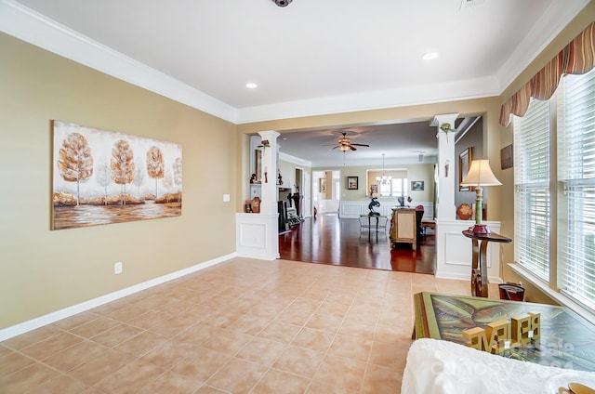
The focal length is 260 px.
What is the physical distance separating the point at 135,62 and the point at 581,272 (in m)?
4.71

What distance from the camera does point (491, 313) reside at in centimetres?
160

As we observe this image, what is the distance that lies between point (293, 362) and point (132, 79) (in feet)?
11.5

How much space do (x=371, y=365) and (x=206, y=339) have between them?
4.33 feet

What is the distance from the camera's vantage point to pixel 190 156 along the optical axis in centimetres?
400

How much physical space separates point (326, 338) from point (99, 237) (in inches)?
102

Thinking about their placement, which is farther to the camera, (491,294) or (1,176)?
(491,294)

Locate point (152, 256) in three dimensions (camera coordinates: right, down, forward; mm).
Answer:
(-1889, 767, 3416)

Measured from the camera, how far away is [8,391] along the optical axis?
1619 millimetres

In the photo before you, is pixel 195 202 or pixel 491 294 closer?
pixel 491 294

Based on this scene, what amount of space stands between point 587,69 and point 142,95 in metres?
4.16

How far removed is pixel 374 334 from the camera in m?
2.28

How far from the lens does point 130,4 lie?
85.6 inches

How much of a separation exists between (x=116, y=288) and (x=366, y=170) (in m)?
10.3

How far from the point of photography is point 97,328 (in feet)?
7.79

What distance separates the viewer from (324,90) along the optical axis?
405 cm

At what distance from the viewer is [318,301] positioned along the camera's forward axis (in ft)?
9.72

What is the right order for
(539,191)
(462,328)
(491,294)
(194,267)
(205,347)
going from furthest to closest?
1. (194,267)
2. (491,294)
3. (539,191)
4. (205,347)
5. (462,328)

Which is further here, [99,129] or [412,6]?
[99,129]

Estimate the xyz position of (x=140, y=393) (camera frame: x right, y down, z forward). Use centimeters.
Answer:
(-95, 119, 160)

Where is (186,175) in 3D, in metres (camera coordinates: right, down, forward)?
(-1.66, -0.33, 3.94)

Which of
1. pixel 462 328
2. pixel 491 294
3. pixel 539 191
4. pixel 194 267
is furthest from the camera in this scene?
pixel 194 267

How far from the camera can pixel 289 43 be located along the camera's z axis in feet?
9.02
